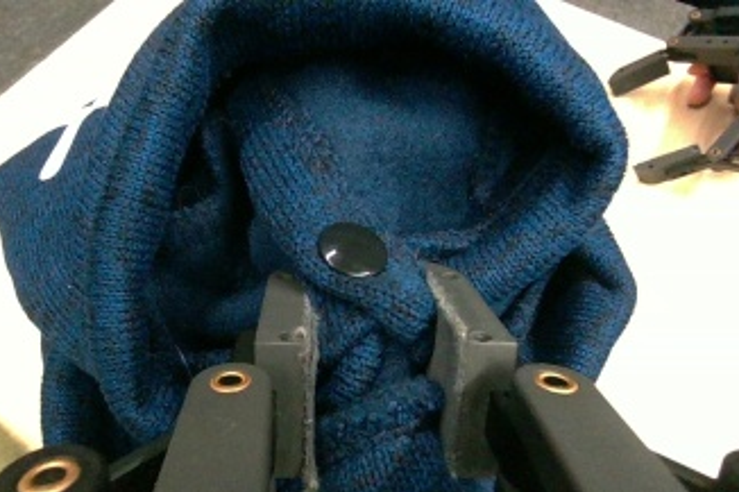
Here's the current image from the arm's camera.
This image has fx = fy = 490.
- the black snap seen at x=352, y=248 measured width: 13 mm.
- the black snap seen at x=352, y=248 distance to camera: 91 mm.
